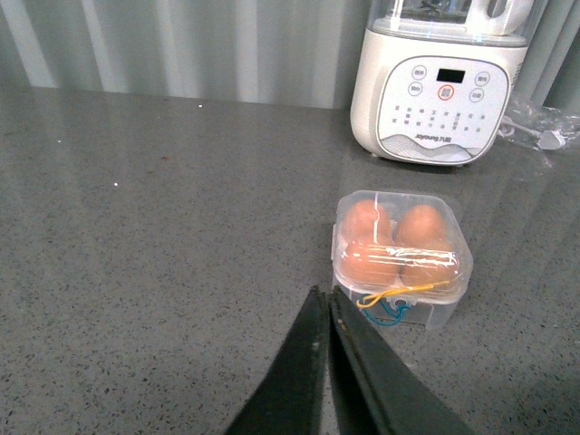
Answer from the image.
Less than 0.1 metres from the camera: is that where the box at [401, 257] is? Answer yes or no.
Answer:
no
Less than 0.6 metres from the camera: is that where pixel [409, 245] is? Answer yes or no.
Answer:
yes
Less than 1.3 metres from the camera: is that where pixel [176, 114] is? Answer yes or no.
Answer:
yes
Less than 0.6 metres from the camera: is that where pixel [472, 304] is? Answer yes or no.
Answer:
yes
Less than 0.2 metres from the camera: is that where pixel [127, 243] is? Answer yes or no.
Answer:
no
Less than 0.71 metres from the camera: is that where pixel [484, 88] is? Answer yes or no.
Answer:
yes
